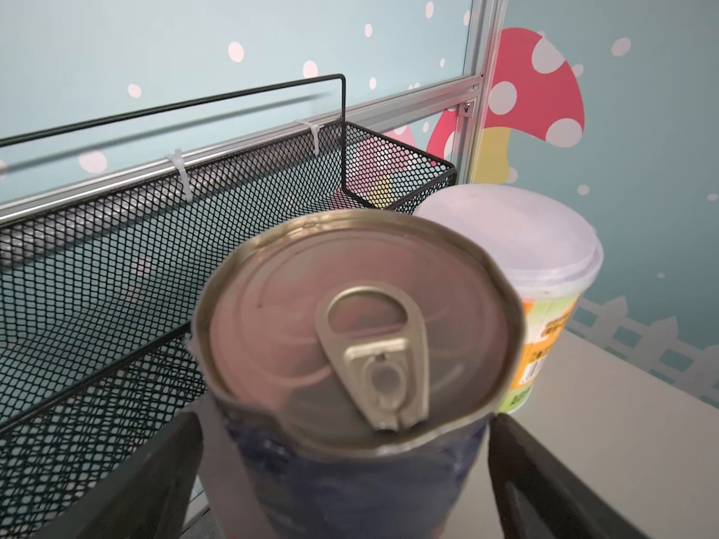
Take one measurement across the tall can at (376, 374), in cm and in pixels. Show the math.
Actual span: about 5.7 cm
Edges: (205, 374), (513, 374)
Span in the image = 513 - 205 = 308 px
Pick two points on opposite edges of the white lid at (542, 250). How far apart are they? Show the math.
Actual span: about 7.0 cm
Edges: (459, 185), (589, 286)
Span in the image = sqrt((589 - 459)^2 + (286 - 185)^2) = 165 px
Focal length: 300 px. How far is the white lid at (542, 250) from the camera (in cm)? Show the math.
Depth = focal length * actual span / span in the image = 300 * 7.0 / 165 = 12.7 cm
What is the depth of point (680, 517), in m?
0.120
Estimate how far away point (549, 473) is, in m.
0.069
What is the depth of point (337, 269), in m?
0.078
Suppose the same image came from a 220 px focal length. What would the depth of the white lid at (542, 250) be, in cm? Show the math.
Depth = focal length * actual span / span in the image = 220 * 7.0 / 165 = 9.3 cm
